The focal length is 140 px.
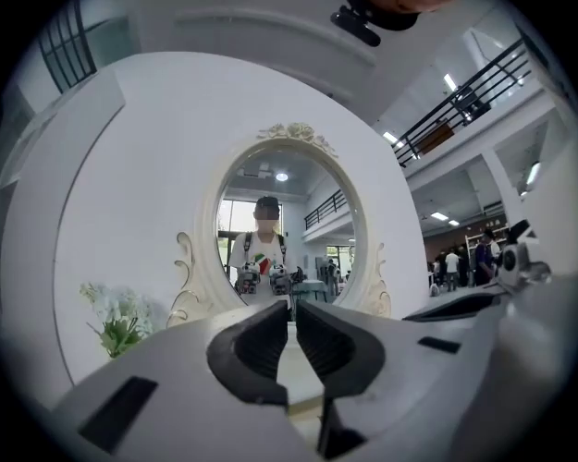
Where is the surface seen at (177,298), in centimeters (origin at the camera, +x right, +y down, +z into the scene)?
(-24.2, 14.8, 23.6)

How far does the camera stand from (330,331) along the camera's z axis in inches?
2.52

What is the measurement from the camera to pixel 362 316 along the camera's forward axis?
0.216 ft

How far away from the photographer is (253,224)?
14.91 inches

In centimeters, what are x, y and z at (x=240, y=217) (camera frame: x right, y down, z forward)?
(-13.1, -3.7, 36.8)

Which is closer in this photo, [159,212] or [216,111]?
[159,212]

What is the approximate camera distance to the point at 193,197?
30.1 centimetres

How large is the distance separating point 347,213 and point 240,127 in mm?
494

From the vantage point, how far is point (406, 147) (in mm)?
2193

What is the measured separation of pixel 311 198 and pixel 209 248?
356 mm

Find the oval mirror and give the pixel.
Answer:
(282, 233)

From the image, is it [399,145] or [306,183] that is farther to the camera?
[399,145]

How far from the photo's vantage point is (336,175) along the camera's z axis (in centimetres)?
50.7

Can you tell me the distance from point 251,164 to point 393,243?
0.631 metres

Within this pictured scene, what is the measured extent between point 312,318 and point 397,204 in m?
0.812

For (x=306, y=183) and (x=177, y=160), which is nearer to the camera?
(x=177, y=160)

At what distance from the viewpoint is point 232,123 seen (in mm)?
406

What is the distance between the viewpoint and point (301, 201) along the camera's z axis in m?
0.461
